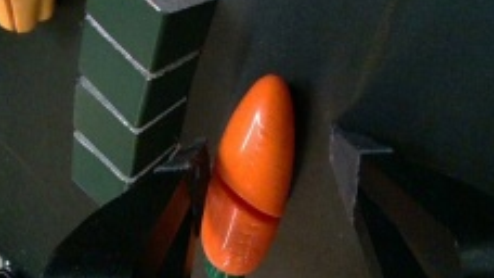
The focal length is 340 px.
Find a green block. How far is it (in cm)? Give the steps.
Position in the image: (128, 148)
Edges: (74, 120), (175, 143)
Span in pixels = √((175 - 74)² + (143 - 120)²) = 104 px
Physical span ≈ 4.8 cm
Depth = focal length · physical span / span in pixels = 340 · 4.8 / 104 = 15.7 cm
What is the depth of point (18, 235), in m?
0.307
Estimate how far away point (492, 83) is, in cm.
11.4
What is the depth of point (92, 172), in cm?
16.4
